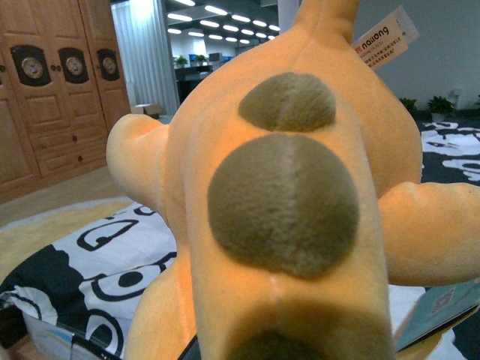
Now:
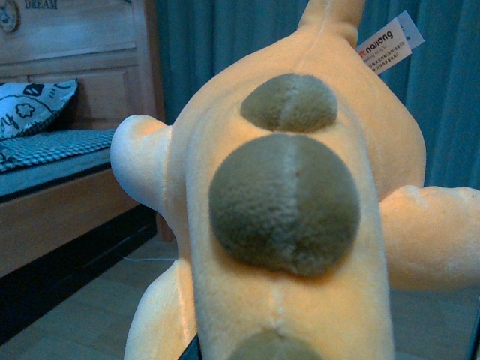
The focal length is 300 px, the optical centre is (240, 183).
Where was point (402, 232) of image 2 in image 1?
moved
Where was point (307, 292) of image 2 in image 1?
moved
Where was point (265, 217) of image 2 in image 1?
moved
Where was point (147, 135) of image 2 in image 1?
moved
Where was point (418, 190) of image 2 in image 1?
moved
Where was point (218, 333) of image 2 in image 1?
moved
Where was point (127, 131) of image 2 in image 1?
moved
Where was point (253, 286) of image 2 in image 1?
moved
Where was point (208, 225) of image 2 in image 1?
moved
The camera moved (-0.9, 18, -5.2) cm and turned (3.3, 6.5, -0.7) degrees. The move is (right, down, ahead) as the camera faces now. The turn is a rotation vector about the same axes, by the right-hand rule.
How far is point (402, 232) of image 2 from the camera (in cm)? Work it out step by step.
In image 1: it moved, so can't triangulate
Estimated depth ≈ 10.2 cm
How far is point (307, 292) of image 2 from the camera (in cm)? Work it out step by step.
In image 1: it moved, so can't triangulate
Estimated depth ≈ 6.8 cm
